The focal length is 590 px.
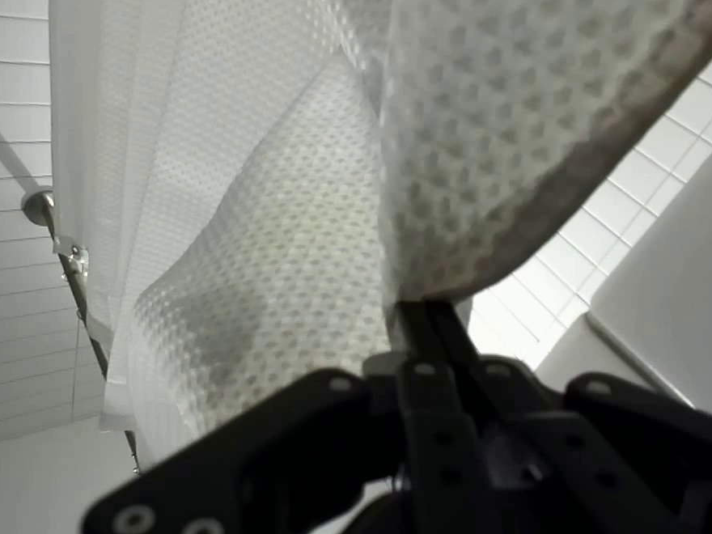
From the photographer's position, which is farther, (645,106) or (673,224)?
(673,224)

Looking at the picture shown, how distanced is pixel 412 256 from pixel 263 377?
6.0 cm

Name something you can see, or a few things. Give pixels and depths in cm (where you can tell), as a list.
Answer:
- curtain rod [91,333]
- round flange [38,205]: 107.9 cm

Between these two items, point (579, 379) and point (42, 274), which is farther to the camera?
point (42, 274)

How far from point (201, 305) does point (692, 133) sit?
1047 mm

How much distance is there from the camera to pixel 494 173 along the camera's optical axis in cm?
15.6

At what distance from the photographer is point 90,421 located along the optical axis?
5.031ft

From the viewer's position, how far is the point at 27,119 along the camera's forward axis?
0.980 metres

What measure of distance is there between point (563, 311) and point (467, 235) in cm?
117.1

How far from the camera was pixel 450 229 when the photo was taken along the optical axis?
6.35 inches

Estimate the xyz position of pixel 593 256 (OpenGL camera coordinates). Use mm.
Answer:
(460, 21, -1186)

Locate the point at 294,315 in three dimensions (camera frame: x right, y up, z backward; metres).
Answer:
(-0.020, -0.016, -0.192)

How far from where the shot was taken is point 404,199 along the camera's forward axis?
0.163m

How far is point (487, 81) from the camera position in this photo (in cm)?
15.3

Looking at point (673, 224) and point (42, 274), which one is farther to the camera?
point (42, 274)

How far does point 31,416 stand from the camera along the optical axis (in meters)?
1.429

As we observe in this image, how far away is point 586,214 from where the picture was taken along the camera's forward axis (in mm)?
1189

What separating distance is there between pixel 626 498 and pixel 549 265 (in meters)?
1.245
